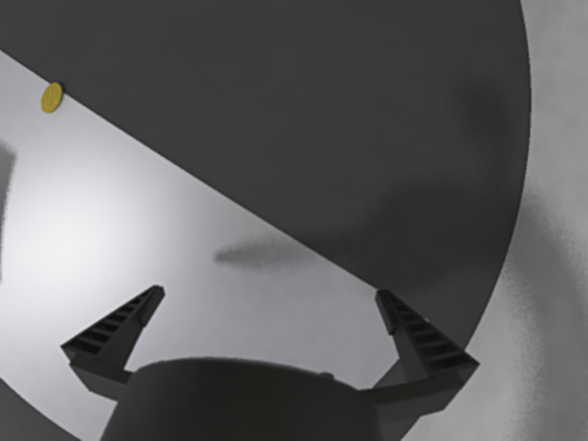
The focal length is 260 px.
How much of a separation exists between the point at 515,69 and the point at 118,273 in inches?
13.81

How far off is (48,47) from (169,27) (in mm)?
99

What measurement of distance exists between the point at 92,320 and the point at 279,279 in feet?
0.43

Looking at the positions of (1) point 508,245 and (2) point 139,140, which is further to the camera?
(1) point 508,245

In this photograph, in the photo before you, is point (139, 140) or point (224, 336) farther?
point (224, 336)

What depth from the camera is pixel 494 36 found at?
137mm

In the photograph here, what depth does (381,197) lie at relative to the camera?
0.14 metres

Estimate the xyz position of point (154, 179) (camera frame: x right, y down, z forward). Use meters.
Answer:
(-0.073, -0.022, 0.121)

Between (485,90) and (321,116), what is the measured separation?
0.466 feet

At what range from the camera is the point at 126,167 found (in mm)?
117

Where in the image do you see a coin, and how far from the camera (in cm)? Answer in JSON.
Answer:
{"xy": [52, 98], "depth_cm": 9.7}

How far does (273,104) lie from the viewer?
0.411ft

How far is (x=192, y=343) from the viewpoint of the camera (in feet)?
0.46

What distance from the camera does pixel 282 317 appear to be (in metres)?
0.15

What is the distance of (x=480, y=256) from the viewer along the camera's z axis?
16.7cm

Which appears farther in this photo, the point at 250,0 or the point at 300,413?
the point at 250,0

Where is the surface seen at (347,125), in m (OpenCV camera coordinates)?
(0.029, -0.052, 0.133)

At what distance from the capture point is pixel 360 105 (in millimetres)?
132
